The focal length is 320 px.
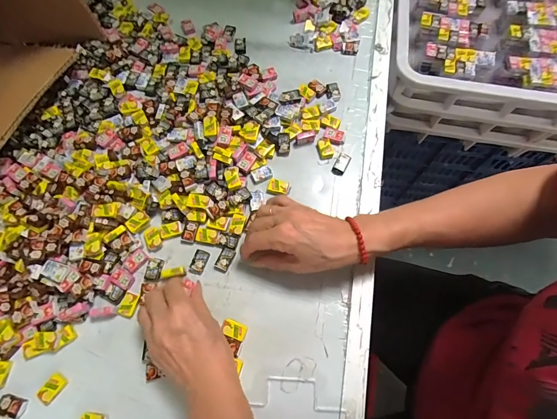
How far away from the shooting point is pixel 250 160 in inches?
16.12

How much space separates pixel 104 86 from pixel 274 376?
0.451 m

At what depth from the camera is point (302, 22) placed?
51.4cm

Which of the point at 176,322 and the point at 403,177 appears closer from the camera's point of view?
the point at 176,322

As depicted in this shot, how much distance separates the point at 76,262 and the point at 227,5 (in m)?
0.471

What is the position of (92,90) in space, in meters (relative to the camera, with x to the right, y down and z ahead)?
(-0.264, -0.169, 0.449)

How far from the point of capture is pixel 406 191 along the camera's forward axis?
1057 millimetres

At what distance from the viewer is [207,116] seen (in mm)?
420

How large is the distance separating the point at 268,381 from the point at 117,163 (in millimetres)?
317

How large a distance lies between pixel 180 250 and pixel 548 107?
2.187 ft

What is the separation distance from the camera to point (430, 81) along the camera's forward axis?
0.532 metres

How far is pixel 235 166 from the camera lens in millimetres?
407

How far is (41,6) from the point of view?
44.2 centimetres

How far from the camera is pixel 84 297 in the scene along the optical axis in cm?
35.6

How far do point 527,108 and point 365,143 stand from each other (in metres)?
0.370

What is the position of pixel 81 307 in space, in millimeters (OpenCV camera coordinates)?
(-216, 107, 347)

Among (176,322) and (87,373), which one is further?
(87,373)

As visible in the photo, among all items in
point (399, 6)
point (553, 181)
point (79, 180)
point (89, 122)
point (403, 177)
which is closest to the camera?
point (553, 181)

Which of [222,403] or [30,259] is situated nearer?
[222,403]

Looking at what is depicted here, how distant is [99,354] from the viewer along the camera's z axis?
1.164 ft

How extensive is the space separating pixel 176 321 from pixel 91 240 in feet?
0.537

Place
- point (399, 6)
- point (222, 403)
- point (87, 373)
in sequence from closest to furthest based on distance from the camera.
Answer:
1. point (222, 403)
2. point (87, 373)
3. point (399, 6)

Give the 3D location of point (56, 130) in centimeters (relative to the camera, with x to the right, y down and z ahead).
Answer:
(-30.8, -10.9, 43.8)
